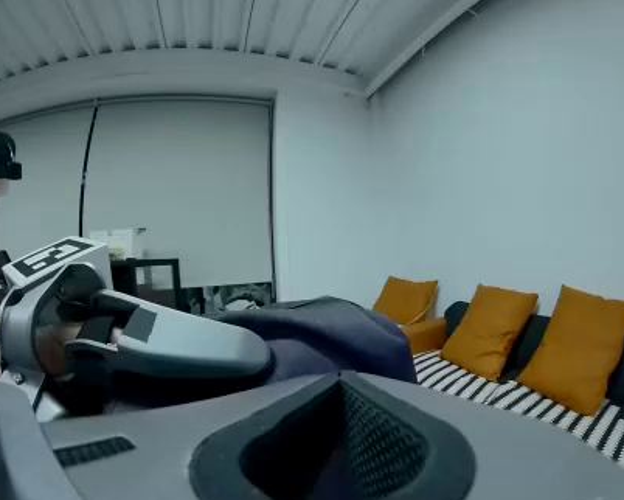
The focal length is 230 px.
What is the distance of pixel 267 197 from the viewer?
219.9 cm

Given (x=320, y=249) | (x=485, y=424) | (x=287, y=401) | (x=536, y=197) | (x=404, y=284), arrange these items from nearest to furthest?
1. (x=485, y=424)
2. (x=287, y=401)
3. (x=536, y=197)
4. (x=404, y=284)
5. (x=320, y=249)

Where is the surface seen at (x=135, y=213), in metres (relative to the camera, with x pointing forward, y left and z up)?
(1.847, 1.562, 0.327)

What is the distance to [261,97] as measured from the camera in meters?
2.16

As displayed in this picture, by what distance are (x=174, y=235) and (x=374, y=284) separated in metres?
1.93

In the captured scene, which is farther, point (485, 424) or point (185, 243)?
point (185, 243)

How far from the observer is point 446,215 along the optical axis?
1548mm

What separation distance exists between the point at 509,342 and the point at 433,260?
876 mm

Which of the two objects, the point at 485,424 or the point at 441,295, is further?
the point at 441,295

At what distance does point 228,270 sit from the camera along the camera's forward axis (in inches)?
81.96

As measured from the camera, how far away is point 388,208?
2.15 m

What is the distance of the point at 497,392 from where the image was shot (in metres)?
0.75

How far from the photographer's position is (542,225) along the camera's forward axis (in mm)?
916

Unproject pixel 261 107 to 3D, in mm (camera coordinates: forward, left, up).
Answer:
(2198, 538, 1446)

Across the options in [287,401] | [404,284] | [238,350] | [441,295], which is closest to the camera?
[287,401]

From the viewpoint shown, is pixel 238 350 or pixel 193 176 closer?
pixel 238 350

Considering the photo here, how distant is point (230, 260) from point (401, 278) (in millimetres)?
1521

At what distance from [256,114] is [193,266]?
1.59 meters

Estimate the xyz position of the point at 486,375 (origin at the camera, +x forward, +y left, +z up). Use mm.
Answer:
(865, -836, -611)

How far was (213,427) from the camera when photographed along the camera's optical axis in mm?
63

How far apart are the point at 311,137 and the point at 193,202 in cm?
123.9

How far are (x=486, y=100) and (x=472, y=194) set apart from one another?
665 mm

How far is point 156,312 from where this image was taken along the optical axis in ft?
0.38
